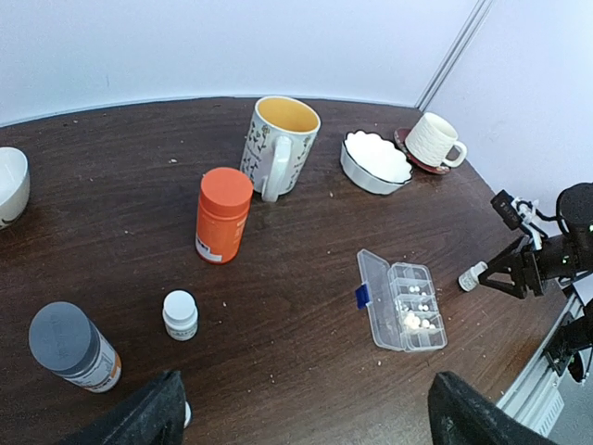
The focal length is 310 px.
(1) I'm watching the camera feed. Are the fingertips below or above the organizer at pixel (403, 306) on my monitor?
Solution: below
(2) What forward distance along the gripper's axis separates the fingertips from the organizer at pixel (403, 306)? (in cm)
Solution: 25.7 cm
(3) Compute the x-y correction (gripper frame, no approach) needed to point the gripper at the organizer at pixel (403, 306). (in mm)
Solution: right: 127 mm, down: 166 mm
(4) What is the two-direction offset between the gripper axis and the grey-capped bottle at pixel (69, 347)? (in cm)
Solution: left: 16.1 cm, down: 5.0 cm
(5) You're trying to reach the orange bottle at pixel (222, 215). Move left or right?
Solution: left
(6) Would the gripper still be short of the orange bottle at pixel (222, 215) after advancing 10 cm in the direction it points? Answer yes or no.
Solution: yes
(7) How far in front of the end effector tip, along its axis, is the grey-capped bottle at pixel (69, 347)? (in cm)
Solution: 4.9 cm
